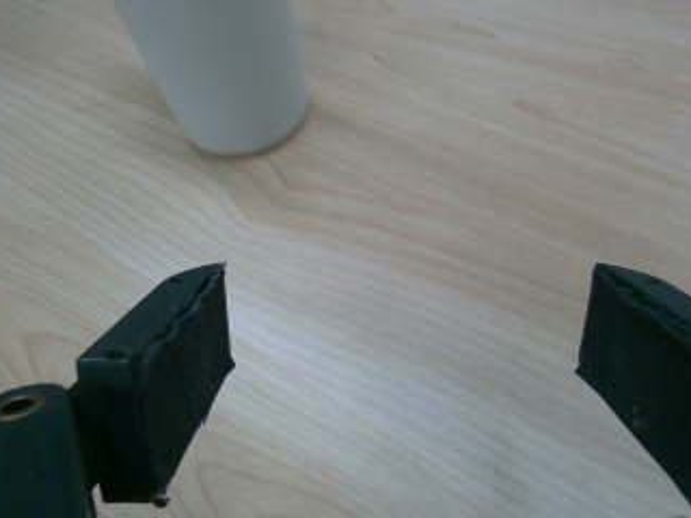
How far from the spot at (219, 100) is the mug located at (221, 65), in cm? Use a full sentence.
The distance from the mug located at (221, 65) to the spot at (219, 100) is 1.8 cm.
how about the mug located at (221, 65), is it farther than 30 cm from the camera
Nope
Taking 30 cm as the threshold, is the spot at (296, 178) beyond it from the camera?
Nope
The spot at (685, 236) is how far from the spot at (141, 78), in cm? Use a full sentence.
The distance separating the spot at (141, 78) and the spot at (685, 236) is roughly 30.8 cm.
